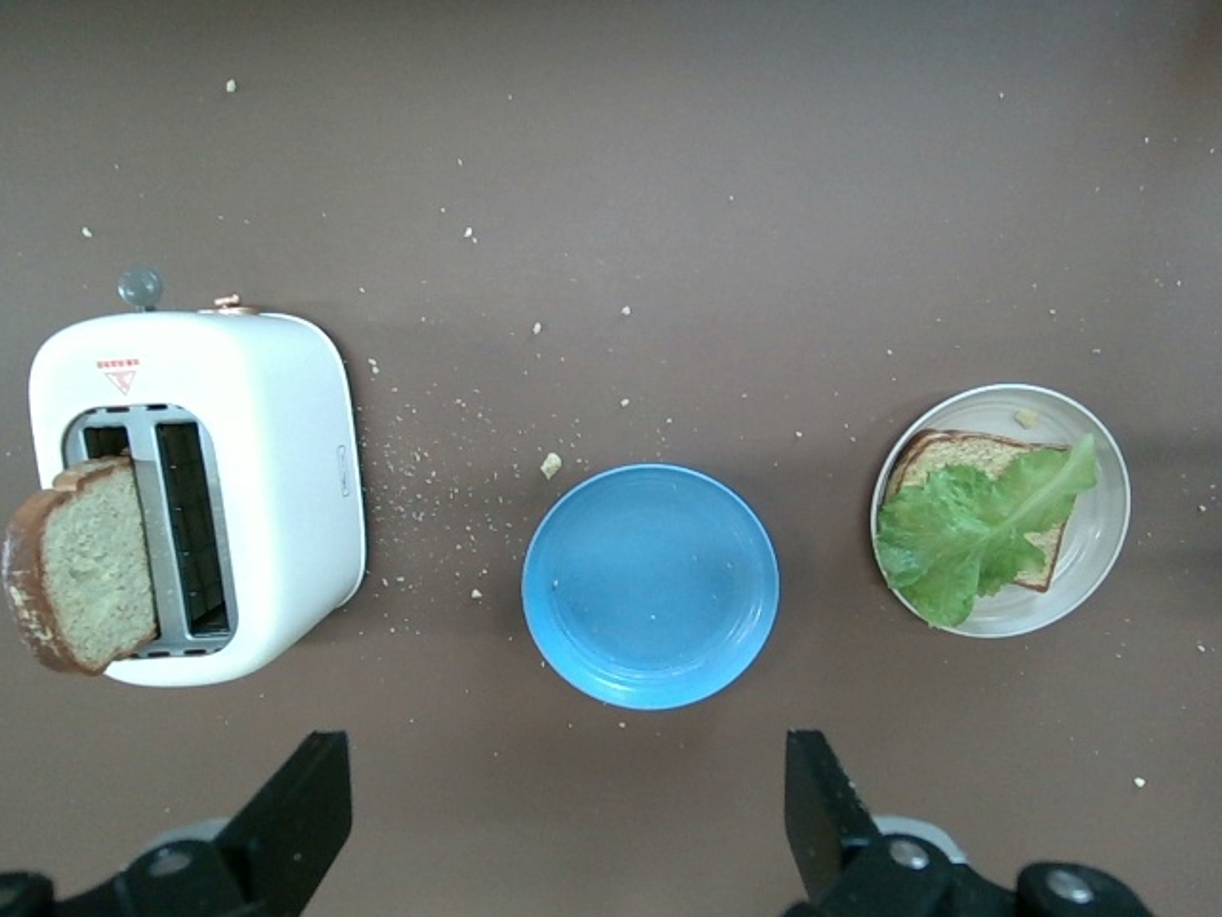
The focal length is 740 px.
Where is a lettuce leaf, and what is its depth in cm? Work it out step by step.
Pixel: (951, 543)
Edge pixels: (891, 583), (1092, 445)
Size in pixels = √((1092 - 891)² + (583 - 445)²) = 244 px
Physical size ≈ 18.3 cm
Distance = focal length · physical size / size in pixels = 740 · 18.3 / 244 = 55.5 cm
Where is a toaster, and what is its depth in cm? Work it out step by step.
Pixel: (226, 402)
Edge pixels: (175, 311), (232, 679)
Size in pixels = √((232 - 175)² + (679 - 311)²) = 372 px
Physical size ≈ 21.5 cm
Distance = focal length · physical size / size in pixels = 740 · 21.5 / 372 = 42.8 cm
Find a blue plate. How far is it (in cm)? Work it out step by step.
Pixel: (652, 581)
Edge pixels: (524, 586), (778, 586)
Size in pixels = 778 - 524 = 254 px
Physical size ≈ 19.7 cm
Distance = focal length · physical size / size in pixels = 740 · 19.7 / 254 = 57.4 cm
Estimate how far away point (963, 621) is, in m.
0.584
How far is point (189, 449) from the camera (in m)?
0.439
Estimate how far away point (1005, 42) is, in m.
0.526
